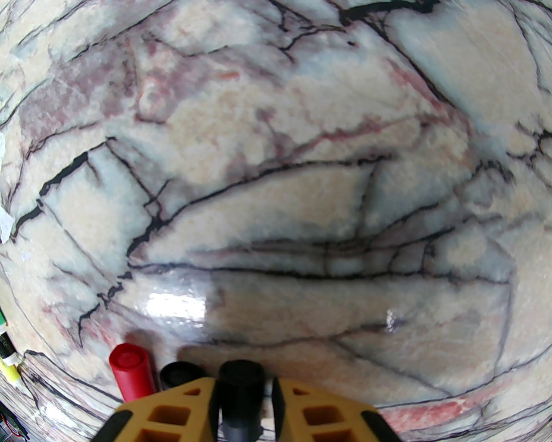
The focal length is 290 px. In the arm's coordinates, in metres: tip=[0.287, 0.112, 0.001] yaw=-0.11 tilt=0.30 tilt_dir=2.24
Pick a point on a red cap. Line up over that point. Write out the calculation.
Red cap: at (129, 359)
Spot straight below the gripper: (255, 368)
Offset right in the image ≈ -0.047 m
Offset up in the image ≈ -0.002 m
Image right, in the arm's axes = (cos(yaw), sin(yaw)) = (cos(-0.11), sin(-0.11)) = (0.994, -0.110)
Image up, in the arm's axes = (-sin(yaw), cos(yaw)) = (0.110, 0.994)
Move = offset right × image right + offset up × image up = -0.047 × (0.994, -0.110) + (-0.002) × (0.110, 0.994) = (-0.047, 0.003) m
Goal = tip + move = (0.287, 0.112) + (-0.047, 0.003) = (0.240, 0.115) m
Distance to move = √((-0.047)² + 0.003²) = 0.047 m
Lined up before the move (within 0.02 m)? 0.047 ≥ 0.02, so no
